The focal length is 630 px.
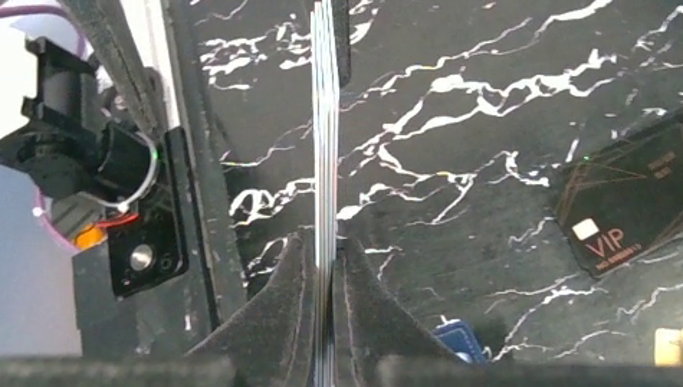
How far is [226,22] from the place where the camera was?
0.537m

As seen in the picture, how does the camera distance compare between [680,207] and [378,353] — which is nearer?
[378,353]

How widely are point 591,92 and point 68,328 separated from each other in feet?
1.420

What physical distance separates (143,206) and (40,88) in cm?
13.9

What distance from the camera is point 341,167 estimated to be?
44.3 cm

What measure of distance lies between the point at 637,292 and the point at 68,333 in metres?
0.421

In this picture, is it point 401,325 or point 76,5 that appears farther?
point 76,5

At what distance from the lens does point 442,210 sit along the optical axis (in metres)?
0.402

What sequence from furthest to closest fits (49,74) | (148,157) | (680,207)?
(148,157), (49,74), (680,207)

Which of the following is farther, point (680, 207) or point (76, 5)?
point (680, 207)

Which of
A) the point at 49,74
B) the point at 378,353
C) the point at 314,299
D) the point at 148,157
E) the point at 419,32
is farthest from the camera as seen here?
the point at 148,157

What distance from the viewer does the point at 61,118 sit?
401 mm

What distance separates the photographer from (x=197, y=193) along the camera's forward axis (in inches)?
19.53

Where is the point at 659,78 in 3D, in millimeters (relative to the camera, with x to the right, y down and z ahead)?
(189, -68, 368)

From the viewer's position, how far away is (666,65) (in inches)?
14.51

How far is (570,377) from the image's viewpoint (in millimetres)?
34

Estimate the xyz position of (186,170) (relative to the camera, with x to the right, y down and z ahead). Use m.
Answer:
(-0.127, -0.019, 0.508)

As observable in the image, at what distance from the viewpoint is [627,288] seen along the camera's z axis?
0.343m

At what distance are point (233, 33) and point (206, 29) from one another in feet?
0.109

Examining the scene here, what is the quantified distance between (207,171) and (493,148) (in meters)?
0.226

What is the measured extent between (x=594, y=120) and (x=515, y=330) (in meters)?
0.135

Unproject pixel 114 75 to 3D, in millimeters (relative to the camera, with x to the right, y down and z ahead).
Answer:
(-58, -30, 158)

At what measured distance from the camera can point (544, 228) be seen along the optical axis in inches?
14.62
